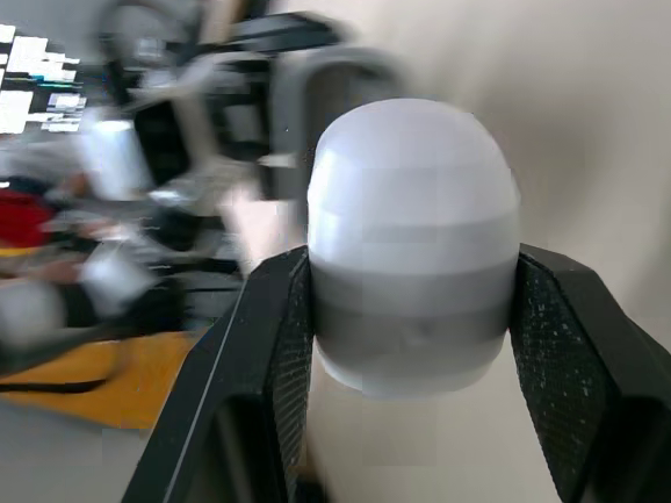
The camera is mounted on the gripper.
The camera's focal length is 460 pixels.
Measure the width of the white soap bar from the image. A rough figure will do. Don't use digits. -> four centimetres
Can you estimate how long the white soap bar is? A rough figure will do. Don't use digits. -> six centimetres
I'd like the distance from the camera to the white soap bar. A rough figure will do. Don't use digits. -> eight centimetres
